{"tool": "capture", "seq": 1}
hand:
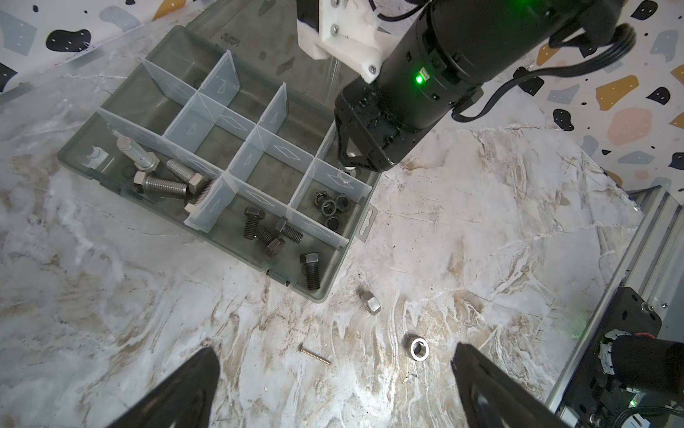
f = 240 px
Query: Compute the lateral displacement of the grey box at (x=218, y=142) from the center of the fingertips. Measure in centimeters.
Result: 15.3 centimetres left.
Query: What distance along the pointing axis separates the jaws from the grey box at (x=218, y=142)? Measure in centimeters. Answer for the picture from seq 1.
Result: 26.6 centimetres.
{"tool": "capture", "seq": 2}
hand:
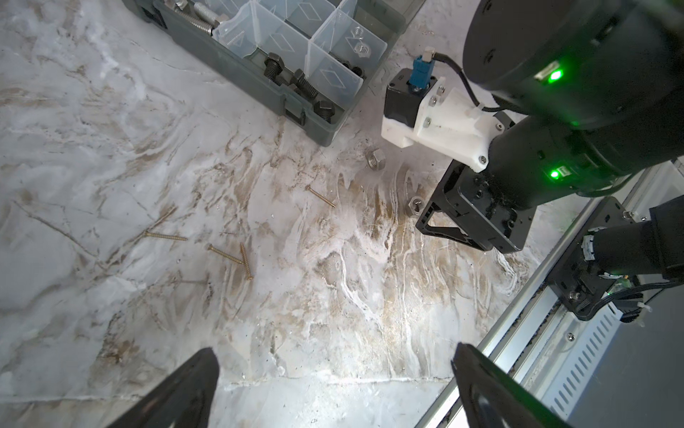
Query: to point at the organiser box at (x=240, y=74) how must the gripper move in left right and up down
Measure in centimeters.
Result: 10.7 centimetres left / 10.7 centimetres up.
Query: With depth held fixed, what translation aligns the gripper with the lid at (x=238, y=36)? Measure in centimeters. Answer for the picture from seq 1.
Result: 14.3 centimetres left / 15.9 centimetres up.
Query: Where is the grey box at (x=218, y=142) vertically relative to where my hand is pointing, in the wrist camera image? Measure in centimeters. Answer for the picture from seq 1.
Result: 3.7 centimetres up.
